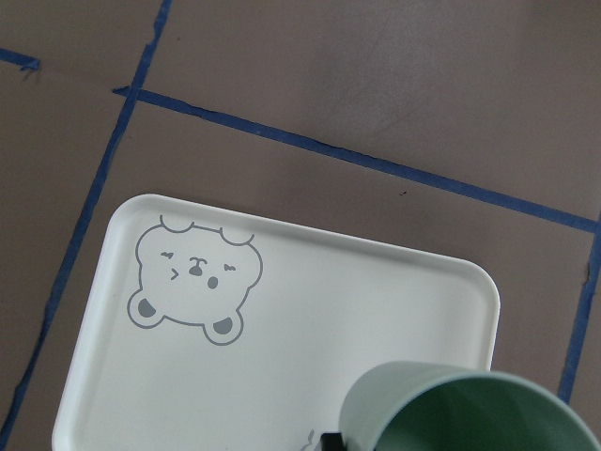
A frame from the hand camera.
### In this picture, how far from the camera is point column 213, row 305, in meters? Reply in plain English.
Point column 213, row 305 has a depth from the camera of 0.344 m.

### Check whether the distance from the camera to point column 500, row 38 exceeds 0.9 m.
No.

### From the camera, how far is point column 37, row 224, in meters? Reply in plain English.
Point column 37, row 224 is at a depth of 0.356 m.

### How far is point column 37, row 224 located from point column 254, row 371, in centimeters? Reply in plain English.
The 3D distance between point column 37, row 224 and point column 254, row 371 comes to 21.4 cm.

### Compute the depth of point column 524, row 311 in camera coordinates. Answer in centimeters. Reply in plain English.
The camera sees point column 524, row 311 at a depth of 33.8 cm.

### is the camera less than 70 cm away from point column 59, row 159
Yes.

